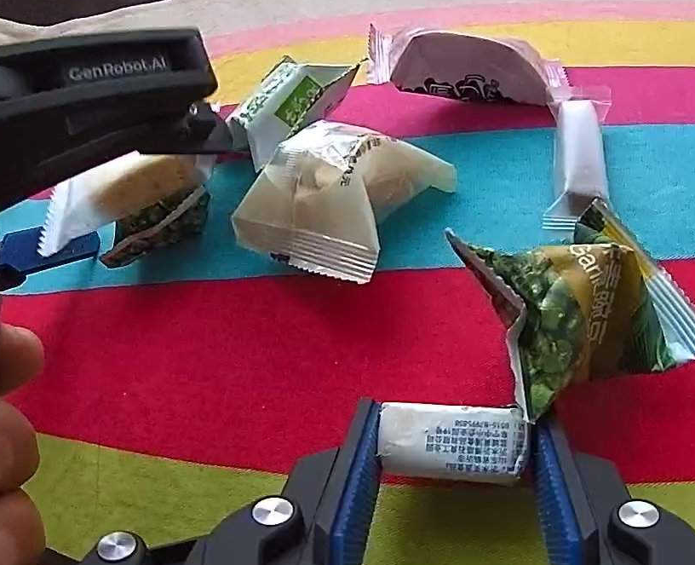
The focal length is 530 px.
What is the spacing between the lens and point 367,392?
149 mm

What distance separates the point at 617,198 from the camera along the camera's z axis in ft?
0.519

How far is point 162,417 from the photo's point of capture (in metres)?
0.168

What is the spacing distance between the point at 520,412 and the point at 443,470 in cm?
2.1

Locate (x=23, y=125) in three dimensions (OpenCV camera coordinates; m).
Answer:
(-0.080, -0.036, 0.104)

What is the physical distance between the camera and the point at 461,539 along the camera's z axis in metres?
0.117

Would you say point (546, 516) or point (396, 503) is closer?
point (546, 516)

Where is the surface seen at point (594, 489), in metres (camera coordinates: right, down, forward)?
(0.043, 0.037, 0.080)

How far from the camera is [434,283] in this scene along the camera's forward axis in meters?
0.163

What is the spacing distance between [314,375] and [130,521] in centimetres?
8.1

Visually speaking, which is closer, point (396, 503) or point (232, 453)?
point (396, 503)

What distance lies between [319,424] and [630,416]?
0.087 metres

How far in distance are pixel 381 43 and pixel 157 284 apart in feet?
0.434

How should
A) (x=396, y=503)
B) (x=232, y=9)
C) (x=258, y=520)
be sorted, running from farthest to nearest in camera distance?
(x=232, y=9) → (x=396, y=503) → (x=258, y=520)

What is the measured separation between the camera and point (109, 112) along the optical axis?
12.5cm

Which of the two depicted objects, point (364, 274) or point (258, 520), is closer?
point (258, 520)

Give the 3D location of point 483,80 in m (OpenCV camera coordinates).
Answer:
(0.052, -0.082, 0.196)

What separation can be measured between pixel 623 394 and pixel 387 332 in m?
0.072

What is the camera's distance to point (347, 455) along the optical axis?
0.324ft

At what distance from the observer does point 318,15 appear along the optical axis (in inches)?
11.42

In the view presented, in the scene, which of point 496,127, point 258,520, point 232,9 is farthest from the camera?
point 232,9

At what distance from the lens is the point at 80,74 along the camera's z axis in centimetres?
11.4

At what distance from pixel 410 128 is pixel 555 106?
60 millimetres
